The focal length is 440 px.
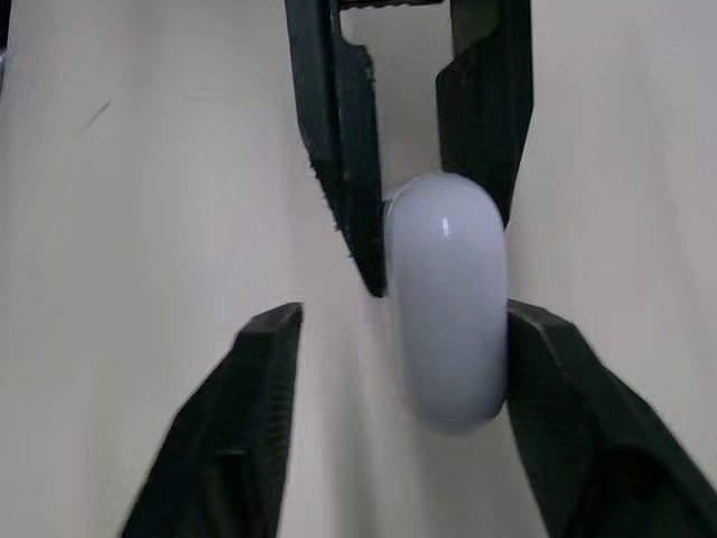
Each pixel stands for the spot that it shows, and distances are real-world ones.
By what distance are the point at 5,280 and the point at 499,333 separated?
0.192 meters

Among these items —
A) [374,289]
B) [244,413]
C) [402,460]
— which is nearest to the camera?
[244,413]

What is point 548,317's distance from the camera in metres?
0.080

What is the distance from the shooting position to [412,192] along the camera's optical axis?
0.083 metres

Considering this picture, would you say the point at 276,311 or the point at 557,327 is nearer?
the point at 557,327

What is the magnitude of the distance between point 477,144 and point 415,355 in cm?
4.6

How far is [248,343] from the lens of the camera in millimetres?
78

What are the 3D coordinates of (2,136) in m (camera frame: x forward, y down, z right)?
(0.183, -0.057, -0.152)

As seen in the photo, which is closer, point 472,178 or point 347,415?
point 472,178

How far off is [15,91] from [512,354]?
226mm

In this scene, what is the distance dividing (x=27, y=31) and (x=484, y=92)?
213 mm

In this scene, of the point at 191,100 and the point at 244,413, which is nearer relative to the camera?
the point at 244,413

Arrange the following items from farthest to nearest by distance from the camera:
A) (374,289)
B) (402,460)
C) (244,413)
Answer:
1. (402,460)
2. (374,289)
3. (244,413)

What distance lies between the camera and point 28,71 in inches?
7.43

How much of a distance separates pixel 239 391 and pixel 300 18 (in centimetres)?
6.8

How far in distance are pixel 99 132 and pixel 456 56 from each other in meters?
0.160

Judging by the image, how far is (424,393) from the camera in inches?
3.18

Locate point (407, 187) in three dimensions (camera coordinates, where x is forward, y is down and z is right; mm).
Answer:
(87, -16, 9)

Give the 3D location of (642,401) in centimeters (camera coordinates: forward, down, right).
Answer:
(6.5, 2.0, 4.2)

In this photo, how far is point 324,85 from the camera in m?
0.082

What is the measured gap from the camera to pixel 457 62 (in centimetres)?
9.7

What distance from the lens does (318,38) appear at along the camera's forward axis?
0.264 ft

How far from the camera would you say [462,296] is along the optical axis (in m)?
0.076
